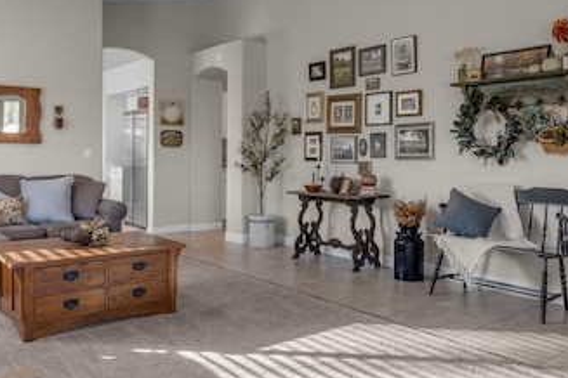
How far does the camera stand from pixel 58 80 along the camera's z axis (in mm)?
6514

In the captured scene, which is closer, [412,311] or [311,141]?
[412,311]

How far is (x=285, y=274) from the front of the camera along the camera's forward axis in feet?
18.1

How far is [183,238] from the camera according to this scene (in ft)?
25.3

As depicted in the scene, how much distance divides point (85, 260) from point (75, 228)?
62 centimetres

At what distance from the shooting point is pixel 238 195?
7463 millimetres

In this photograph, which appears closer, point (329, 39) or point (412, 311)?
point (412, 311)

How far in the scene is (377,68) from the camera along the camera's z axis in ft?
19.5

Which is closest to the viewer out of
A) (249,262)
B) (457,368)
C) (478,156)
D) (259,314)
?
(457,368)

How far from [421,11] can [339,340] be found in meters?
3.31

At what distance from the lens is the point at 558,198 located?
172 inches

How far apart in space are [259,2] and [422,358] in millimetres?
5296

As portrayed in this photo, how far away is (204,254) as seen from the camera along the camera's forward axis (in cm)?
652

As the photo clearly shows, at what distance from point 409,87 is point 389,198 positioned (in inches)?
43.8

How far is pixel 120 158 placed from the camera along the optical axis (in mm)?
9268

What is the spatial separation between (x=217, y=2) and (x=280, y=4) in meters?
1.40

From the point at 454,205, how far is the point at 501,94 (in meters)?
0.99

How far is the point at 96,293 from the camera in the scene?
152 inches

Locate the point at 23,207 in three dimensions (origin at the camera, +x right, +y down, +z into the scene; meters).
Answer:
(-2.47, 0.17, 5.53)

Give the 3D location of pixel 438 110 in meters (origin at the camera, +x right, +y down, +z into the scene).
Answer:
(1.41, -0.73, 5.39)

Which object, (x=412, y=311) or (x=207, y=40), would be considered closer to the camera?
(x=412, y=311)

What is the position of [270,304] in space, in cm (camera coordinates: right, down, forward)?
(-11, 86, 447)

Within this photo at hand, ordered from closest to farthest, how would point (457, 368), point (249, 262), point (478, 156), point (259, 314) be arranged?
point (457, 368) < point (259, 314) < point (478, 156) < point (249, 262)
